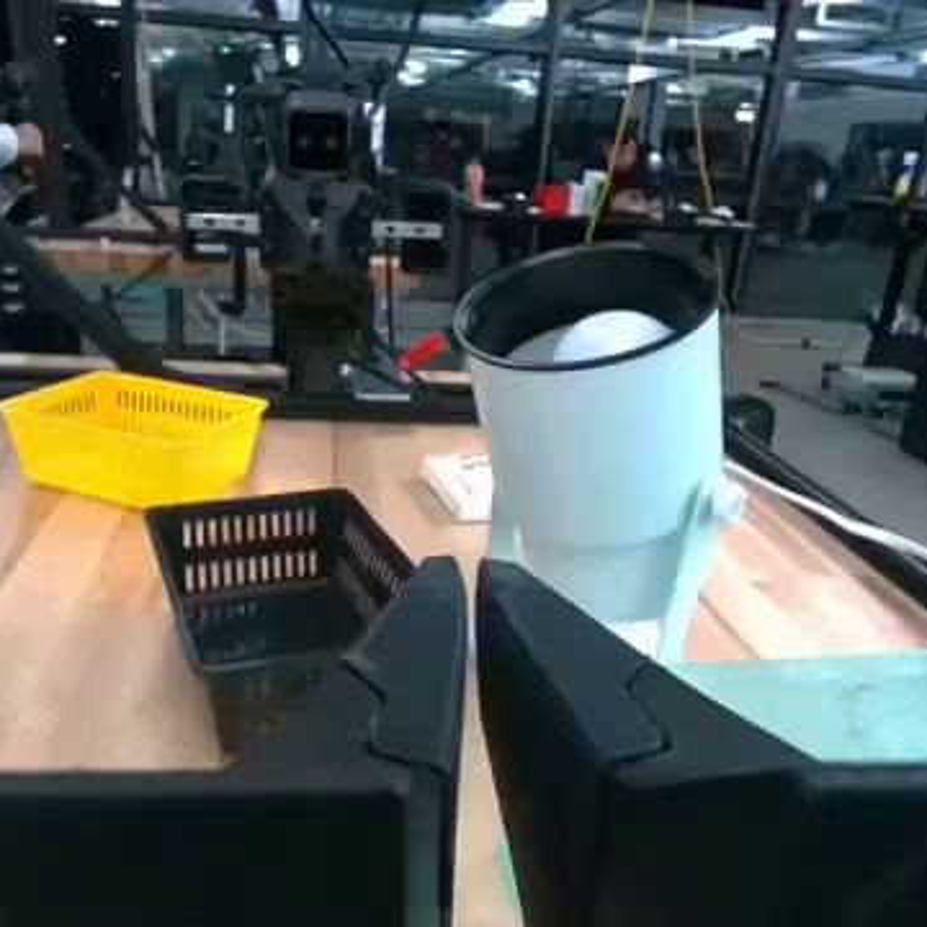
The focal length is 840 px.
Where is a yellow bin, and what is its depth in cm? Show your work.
Position in the image: (132, 439)
Endpoints: (4, 416), (247, 462)
Apparent size = √((247 − 4)² + (462 − 416)²) = 247 px
Physical size ≈ 16.2 cm
Depth = focal length × physical size ÷ apparent size = 840 × 16.2 ÷ 247 = 55.1 cm
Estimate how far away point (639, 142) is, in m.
3.89
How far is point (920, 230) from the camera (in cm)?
339.9
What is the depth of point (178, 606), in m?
0.38
